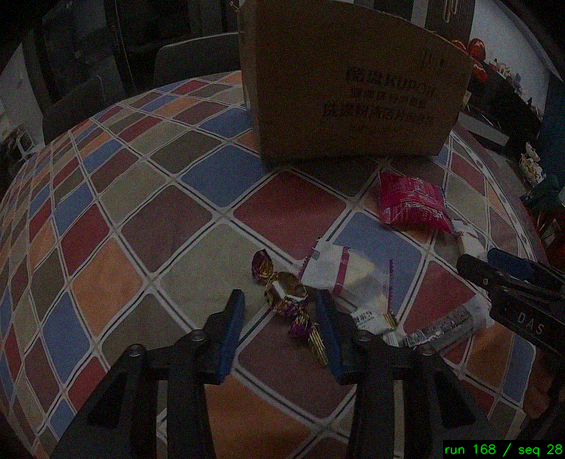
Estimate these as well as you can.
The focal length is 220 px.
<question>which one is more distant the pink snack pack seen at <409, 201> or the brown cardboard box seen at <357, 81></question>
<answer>pink snack pack</answer>
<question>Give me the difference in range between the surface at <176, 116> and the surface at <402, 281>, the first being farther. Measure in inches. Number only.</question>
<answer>5.0</answer>
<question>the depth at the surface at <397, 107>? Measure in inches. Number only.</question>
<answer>5.8</answer>
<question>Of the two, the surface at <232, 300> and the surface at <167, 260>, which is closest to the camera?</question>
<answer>surface at <232, 300></answer>
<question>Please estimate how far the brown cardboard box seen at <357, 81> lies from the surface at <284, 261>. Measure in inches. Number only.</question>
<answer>5.8</answer>
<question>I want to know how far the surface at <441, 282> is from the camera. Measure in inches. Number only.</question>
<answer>5.3</answer>
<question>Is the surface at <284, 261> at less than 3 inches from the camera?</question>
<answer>No.</answer>
